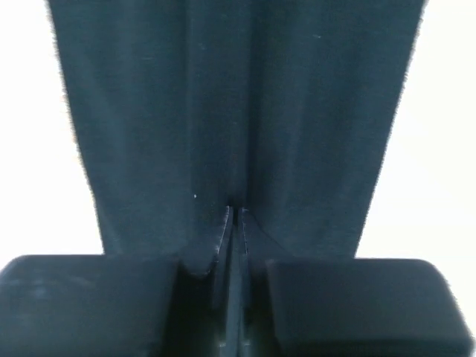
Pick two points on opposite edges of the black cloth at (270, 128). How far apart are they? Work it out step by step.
True size ≈ 15.8 cm
Endpoints: (75, 128), (390, 128)
Apparent size = 390 - 75 = 315 px
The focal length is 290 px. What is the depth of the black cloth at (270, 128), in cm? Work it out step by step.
Distance = focal length × true size / apparent size = 290 × 15.8 / 315 = 14.5 cm
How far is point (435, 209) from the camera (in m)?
0.16
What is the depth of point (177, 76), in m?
0.13
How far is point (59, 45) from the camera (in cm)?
13.2
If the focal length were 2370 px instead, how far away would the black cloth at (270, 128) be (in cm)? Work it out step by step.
Distance = focal length × true size / apparent size = 2370 × 15.8 / 315 = 118.9 cm
